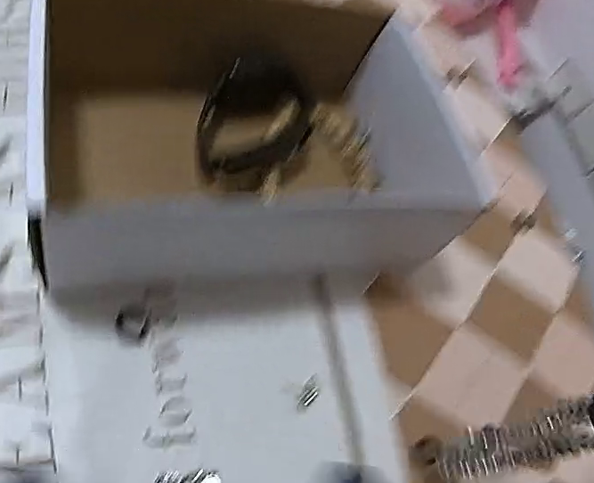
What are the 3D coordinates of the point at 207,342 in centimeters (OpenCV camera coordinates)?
(-3.7, 4.2, 22.0)

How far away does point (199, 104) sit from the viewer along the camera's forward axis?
0.278 meters

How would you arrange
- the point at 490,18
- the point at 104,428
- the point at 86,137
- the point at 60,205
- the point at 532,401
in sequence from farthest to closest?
the point at 490,18, the point at 532,401, the point at 86,137, the point at 60,205, the point at 104,428

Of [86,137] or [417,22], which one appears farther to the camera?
[417,22]

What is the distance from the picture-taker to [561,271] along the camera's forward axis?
0.326 m

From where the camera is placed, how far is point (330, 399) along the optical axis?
0.750 feet

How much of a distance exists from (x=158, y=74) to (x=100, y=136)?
0.046 m

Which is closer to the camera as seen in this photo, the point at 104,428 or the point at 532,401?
the point at 104,428

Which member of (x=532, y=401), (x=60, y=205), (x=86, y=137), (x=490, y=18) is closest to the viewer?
(x=60, y=205)

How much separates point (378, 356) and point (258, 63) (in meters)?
0.152

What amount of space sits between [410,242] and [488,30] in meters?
0.805

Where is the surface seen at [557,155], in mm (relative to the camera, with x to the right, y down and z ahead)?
(455, -160, 865)

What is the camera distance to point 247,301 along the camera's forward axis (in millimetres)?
236

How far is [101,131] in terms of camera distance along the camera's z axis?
250 millimetres

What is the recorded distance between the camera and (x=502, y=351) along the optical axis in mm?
278

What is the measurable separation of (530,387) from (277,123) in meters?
0.196

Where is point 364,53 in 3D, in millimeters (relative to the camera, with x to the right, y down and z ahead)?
(41, -104, 291)

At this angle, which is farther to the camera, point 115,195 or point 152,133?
point 152,133

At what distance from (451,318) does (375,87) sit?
127mm

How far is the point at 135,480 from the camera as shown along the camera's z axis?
18.3cm

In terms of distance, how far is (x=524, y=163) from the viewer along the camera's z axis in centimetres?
36.3

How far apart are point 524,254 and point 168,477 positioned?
245 millimetres

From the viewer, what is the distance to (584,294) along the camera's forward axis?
32.7cm
